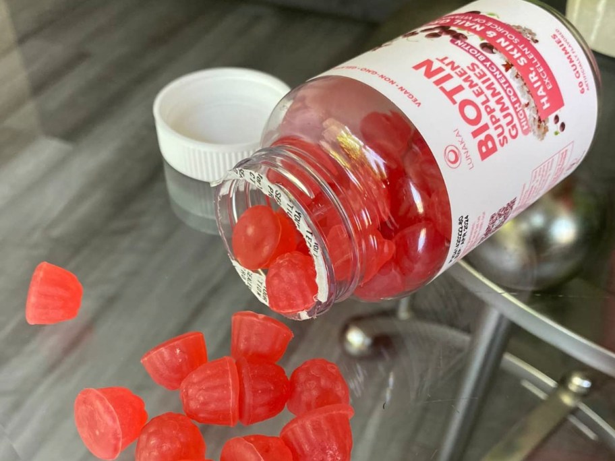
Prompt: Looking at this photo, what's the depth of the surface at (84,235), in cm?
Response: I'd estimate 31.7 cm.

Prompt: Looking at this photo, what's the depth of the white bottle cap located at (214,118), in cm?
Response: I'd estimate 34.3 cm.

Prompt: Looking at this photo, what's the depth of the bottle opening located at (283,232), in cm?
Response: I'd estimate 26.3 cm.

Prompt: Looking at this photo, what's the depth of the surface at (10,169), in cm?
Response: I'd estimate 34.0 cm.

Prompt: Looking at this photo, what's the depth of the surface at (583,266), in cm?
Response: I'd estimate 29.2 cm.

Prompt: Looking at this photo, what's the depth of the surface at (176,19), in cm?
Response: I'd estimate 41.4 cm.

